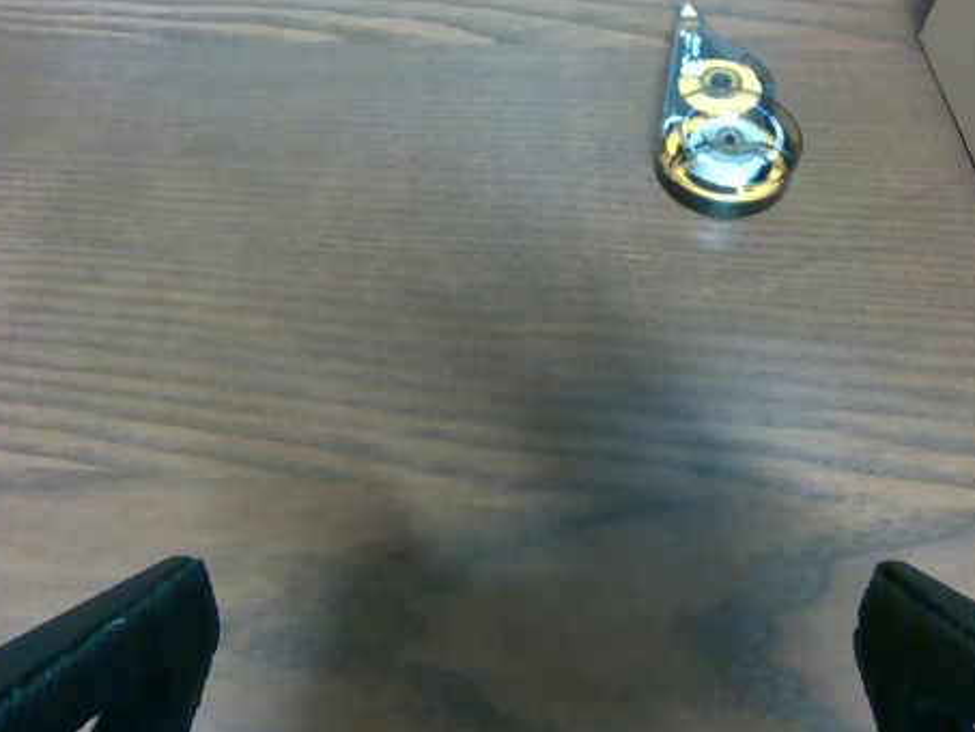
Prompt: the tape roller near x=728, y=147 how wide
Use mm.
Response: 44 mm

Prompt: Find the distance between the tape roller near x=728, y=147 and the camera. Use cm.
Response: 22.8 cm

